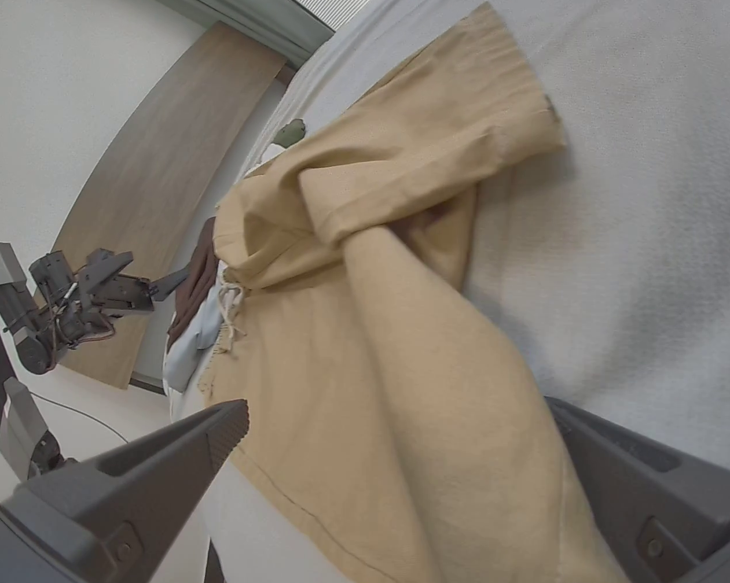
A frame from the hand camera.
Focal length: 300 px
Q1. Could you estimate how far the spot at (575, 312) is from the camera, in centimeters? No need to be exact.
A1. 9 cm

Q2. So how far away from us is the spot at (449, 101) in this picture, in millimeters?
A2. 172 mm

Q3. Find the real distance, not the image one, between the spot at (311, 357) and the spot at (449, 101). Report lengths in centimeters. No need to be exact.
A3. 20 cm

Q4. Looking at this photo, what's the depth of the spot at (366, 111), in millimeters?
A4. 231 mm

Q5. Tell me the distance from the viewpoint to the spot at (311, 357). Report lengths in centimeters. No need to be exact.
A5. 22 cm

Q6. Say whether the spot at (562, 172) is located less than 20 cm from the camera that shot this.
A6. yes

